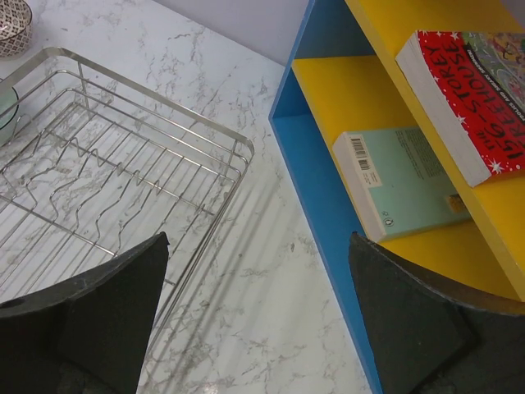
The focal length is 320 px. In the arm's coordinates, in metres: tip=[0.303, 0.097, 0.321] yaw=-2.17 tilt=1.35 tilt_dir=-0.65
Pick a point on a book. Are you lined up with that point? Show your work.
Book: pixel (404, 194)
Going straight down, the gripper lands at: (211, 322)
Error right in the image ≈ 0.194 m
Error up in the image ≈ 0.117 m
Image right, in the arm's axes = (cos(yaw), sin(yaw)) = (cos(-2.17), sin(-2.17)) = (-0.564, -0.826)
Image up, in the arm's axes = (-sin(yaw), cos(yaw)) = (0.826, -0.564)
Move = error right × image right + error up × image up = 0.194 × (-0.564, -0.826) + 0.117 × (0.826, -0.564) = (-0.013, -0.226) m
New position = tip + move = (0.303, 0.097) + (-0.013, -0.226) = (0.290, -0.129) m
Length of the move = √((-0.013)² + (-0.226)²) = 0.226 m
Lined up (within 0.02 m)? 0.226 ≥ 0.02, so no
